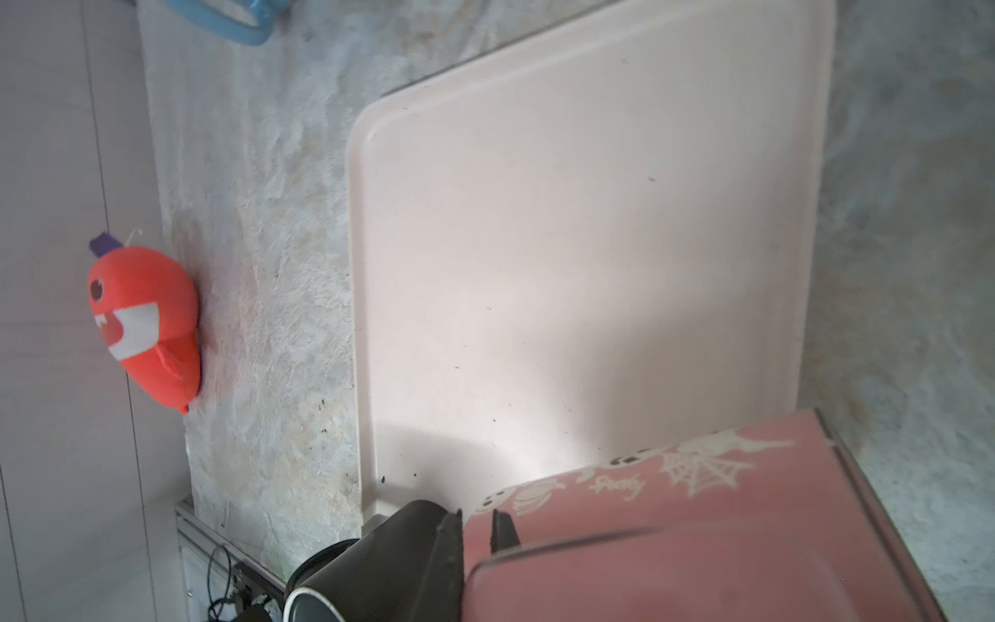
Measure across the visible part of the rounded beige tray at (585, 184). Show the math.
Physical size ≈ 27.0 cm
Edges: (352, 266), (811, 246)
Size in the image = sqrt((811 - 352)^2 + (266 - 246)^2) = 459 px
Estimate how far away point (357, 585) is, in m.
0.194
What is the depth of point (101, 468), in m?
0.505
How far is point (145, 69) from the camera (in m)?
0.478
